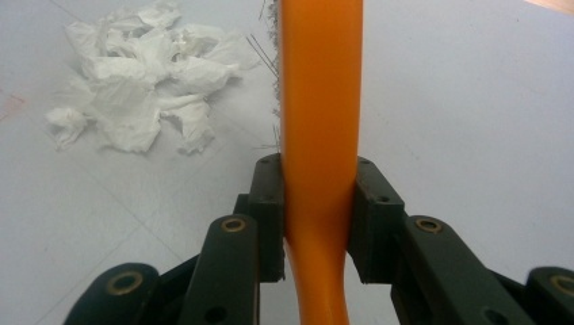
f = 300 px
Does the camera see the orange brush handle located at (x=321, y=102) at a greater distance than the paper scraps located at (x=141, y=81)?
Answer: no
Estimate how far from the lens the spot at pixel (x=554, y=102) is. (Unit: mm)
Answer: 230 mm
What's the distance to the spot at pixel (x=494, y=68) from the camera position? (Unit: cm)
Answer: 24.9 cm
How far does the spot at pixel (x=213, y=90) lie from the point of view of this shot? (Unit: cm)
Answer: 23.4 cm
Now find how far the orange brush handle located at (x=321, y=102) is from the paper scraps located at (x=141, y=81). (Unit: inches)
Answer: 8.2 in
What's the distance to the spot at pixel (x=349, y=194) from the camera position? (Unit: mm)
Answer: 88 mm
